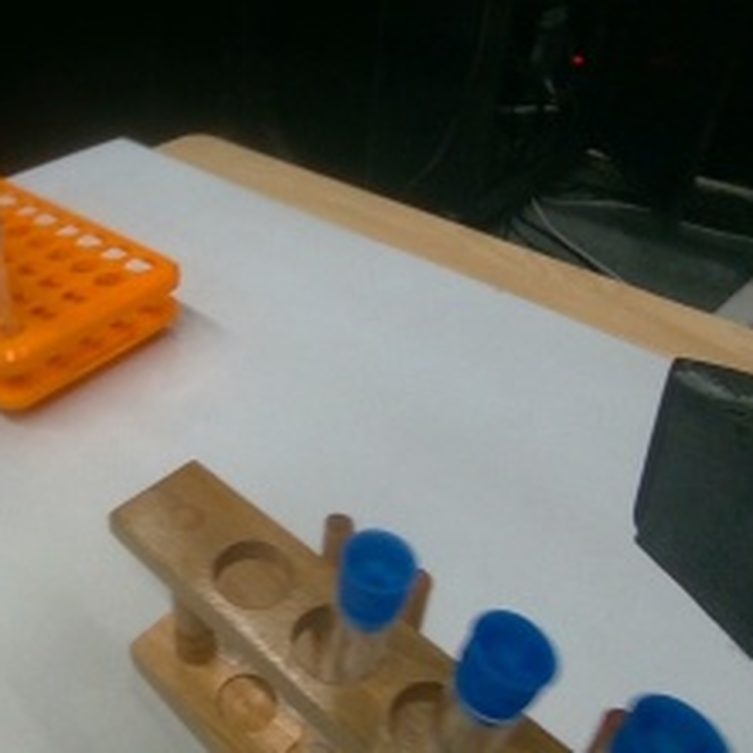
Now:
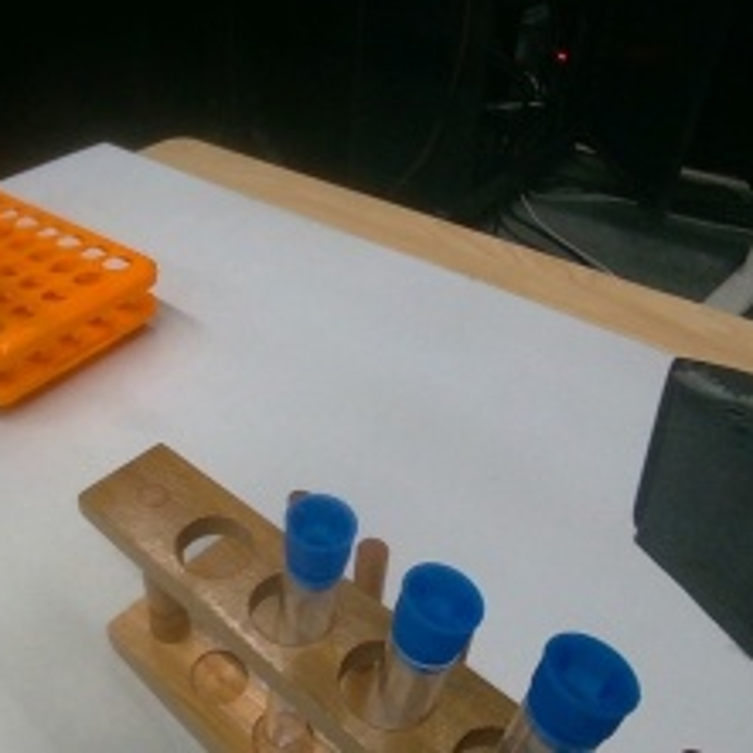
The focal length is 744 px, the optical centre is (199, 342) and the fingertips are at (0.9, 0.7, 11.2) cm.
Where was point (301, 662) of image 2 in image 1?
[346, 702]
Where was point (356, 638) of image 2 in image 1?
[405, 679]
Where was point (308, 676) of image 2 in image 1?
[354, 717]
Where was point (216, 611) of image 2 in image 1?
[257, 644]
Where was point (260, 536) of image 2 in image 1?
[300, 565]
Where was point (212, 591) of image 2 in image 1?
[253, 622]
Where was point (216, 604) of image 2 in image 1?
[257, 637]
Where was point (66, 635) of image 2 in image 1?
[86, 653]
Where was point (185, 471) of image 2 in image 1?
[220, 492]
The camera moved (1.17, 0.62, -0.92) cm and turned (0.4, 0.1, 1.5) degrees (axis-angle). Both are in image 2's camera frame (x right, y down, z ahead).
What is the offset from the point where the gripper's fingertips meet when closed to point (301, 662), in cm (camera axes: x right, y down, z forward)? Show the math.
Match in image 1: (346, 702)
Lens distortion: small
Corrected for the turn = (346, 702) rotated by (-0.4, -0.1, -1.5) degrees = (355, 704)
Parallax in x = 355 - 301 = 54 px
Pixels from centre = 355 - 199 = 156 px
Depth = (focal length * move right - pixels from centre * move ahead) / parallax = (744 * 1.17 - 156 * (-0.92)) / 54 = (870.48 - (-143.52)) / 54 = 1014 / 54 = 18.8 cm
Right of the camera = (x - centre x) * depth / focal length = (301 - 199) * 18.8 / 744 = 2.6 cm
Down from the camera = (y - centre y) * depth / focal length = (662 - 342) * 18.8 / 744 = 8.1 cm
From the fingertips = (right, down, depth) - fingertips = (2.6, 8.1, 18.8) - (0.9, 0.7, 11.2) = (1.7, 7.4, 7.6) cm
If I closed now, would that point be between the fingertips? no
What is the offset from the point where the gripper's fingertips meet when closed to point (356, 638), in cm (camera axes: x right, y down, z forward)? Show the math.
Match in image 1: (405, 679)
Lens distortion: small
Corrected for the turn = (405, 679) rotated by (-0.4, -0.1, -1.5) degrees = (413, 680)
Parallax in x = 413 - 356 = 57 px
Pixels from centre = 413 - 199 = 214 px
Depth = (focal length * move right - pixels from centre * move ahead) / parallax = (744 * 1.17 - 214 * (-0.92)) / 57 = (870.48 - (-196.88)) / 57 = 1067.36 / 57 = 18.7 cm
Right of the camera = (x - centre x) * depth / focal length = (356 - 199) * 18.7 / 744 = 3.9 cm
Down from the camera = (y - centre y) * depth / focal length = (638 - 342) * 18.7 / 744 = 7.4 cm
From the fingertips = (right, down, depth) - fingertips = (3.9, 7.4, 18.7) - (0.9, 0.7, 11.2) = (3.0, 6.7, 7.5) cm
If I closed now, would that point be between the fingertips? no
